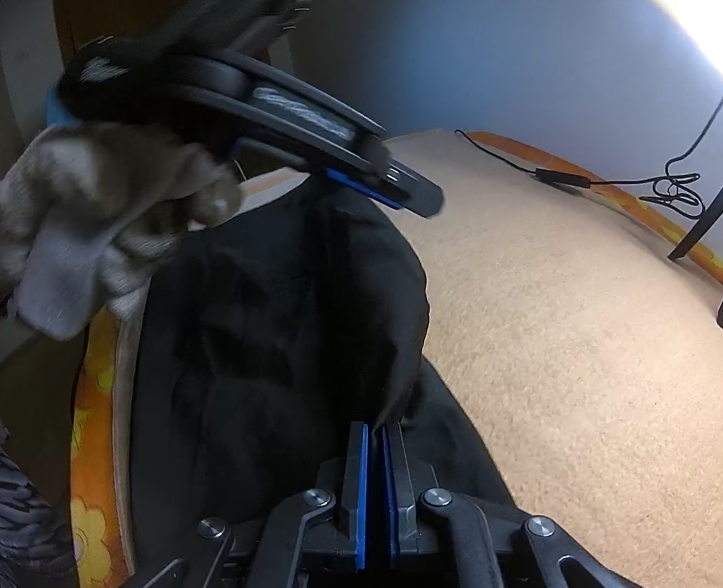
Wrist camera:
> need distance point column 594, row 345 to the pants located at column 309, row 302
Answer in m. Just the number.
0.183
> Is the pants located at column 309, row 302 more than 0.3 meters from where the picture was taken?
No.
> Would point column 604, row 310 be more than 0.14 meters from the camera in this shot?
Yes.
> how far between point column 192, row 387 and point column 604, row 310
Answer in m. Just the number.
0.273
